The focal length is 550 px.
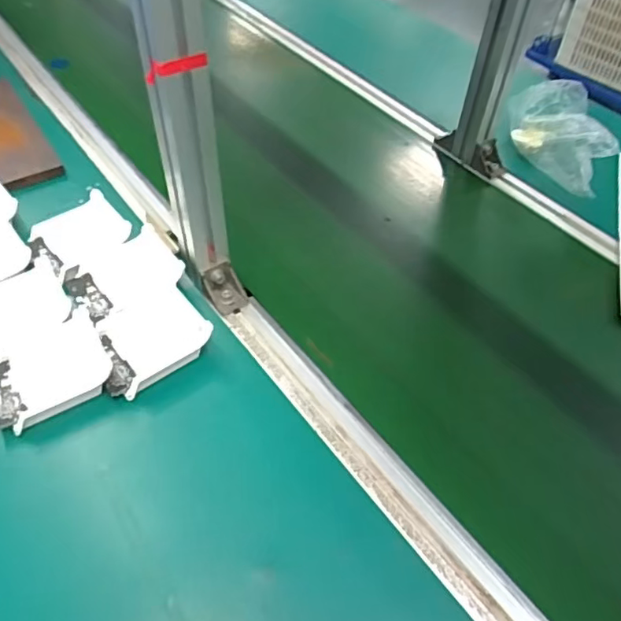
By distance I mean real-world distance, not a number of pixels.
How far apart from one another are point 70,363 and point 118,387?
1.98 inches

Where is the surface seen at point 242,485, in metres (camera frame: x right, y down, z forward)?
(-0.059, 0.154, 0.486)

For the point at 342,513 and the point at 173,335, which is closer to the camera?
the point at 342,513

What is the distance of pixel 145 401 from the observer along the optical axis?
54.0 cm

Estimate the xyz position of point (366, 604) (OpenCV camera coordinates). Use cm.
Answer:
(4.3, 22.8, 42.6)

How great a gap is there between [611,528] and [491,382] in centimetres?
16.3

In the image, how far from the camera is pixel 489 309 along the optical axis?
0.653 metres

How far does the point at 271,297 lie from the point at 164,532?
28.9cm

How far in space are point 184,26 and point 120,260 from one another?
11.25 inches

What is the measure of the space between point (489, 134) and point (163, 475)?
25.85 inches

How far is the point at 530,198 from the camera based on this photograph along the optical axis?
81.0 cm

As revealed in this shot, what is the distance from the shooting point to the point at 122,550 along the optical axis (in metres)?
0.451

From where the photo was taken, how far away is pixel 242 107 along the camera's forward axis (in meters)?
1.024

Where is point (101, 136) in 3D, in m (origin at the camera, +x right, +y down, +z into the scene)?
(-0.320, -0.267, 0.855)

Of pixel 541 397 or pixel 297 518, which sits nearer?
pixel 297 518

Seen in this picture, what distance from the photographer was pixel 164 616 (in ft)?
1.378

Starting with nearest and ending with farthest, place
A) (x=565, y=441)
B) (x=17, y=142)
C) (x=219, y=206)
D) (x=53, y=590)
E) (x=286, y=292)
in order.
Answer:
(x=53, y=590) < (x=565, y=441) < (x=219, y=206) < (x=286, y=292) < (x=17, y=142)

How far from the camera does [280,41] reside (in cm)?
115.9

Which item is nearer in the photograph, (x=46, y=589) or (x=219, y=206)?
(x=46, y=589)

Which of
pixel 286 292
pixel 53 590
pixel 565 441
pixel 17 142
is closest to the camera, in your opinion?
pixel 53 590

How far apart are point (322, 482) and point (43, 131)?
2.238 feet

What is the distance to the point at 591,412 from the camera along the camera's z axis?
53.0 cm

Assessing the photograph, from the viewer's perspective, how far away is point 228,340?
59.2 centimetres
